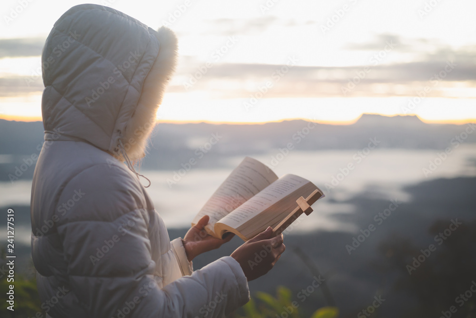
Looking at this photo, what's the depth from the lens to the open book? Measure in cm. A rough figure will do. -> 89 cm
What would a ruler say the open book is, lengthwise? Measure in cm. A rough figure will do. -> 27 cm
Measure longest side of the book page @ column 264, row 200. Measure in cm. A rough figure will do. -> 20 cm
